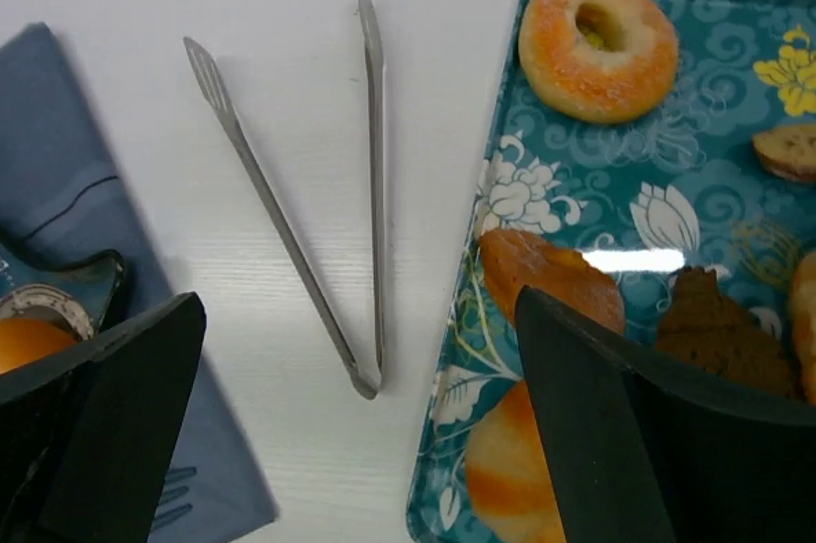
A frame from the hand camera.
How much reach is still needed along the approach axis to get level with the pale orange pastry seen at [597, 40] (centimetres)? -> Approximately 21.0 cm
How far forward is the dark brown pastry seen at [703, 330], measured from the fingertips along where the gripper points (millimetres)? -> Approximately 56 mm
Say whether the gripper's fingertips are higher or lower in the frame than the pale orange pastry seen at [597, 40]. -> Lower
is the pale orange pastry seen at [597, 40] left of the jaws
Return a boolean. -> False
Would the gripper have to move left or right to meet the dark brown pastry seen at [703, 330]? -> Right
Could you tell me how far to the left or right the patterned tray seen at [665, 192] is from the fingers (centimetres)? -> 17.5 cm right
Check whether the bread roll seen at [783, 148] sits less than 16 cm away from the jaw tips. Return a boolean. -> False
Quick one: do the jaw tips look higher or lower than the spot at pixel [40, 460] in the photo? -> Higher
